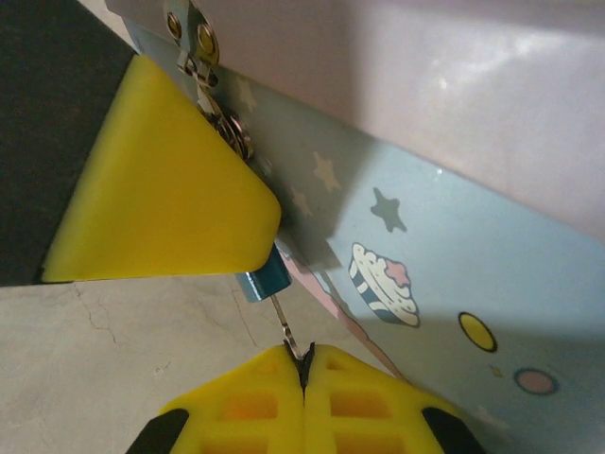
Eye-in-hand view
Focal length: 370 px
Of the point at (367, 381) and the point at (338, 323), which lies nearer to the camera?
point at (367, 381)
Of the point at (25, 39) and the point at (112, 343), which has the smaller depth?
point at (25, 39)
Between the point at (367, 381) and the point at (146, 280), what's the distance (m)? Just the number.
0.172
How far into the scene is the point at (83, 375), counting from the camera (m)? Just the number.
0.199
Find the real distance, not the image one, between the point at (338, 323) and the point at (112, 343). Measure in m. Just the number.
0.128
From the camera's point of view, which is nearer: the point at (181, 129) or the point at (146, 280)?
point at (181, 129)
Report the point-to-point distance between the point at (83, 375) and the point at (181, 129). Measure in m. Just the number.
0.194
